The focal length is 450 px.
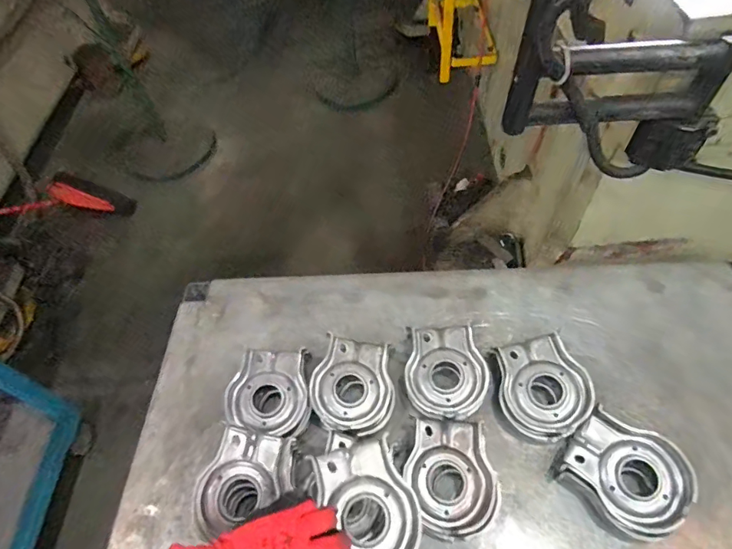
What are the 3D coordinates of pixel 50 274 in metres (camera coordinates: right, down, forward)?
(-1.214, 0.001, 1.743)

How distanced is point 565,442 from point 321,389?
31.1cm

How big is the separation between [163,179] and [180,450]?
6.107 ft

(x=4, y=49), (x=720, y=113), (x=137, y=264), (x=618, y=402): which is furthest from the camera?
(x=4, y=49)

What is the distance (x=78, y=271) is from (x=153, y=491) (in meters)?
1.56

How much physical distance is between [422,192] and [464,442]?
143.1 centimetres

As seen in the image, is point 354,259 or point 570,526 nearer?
point 570,526

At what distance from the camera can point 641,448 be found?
0.52 meters

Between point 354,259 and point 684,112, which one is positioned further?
point 354,259

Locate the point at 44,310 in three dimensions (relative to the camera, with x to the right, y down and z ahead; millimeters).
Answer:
(-1226, 136, 1731)

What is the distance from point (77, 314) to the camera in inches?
67.73

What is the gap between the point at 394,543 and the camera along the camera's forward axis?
1.438ft

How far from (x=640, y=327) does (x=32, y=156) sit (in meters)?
2.59

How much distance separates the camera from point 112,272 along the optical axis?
1825 millimetres

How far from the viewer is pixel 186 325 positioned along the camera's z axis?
0.71m

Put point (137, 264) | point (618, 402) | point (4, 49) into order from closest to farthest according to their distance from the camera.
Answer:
point (618, 402) → point (137, 264) → point (4, 49)

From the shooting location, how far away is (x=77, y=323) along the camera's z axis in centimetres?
168.6

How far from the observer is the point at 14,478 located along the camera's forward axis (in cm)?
117.9

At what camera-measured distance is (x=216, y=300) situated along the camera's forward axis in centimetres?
73.2

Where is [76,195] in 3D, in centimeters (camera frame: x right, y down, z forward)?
(-125.8, -34.5, 196.9)

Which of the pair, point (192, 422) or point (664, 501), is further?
point (192, 422)

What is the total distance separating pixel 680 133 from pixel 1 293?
2030mm

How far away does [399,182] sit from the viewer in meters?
1.93
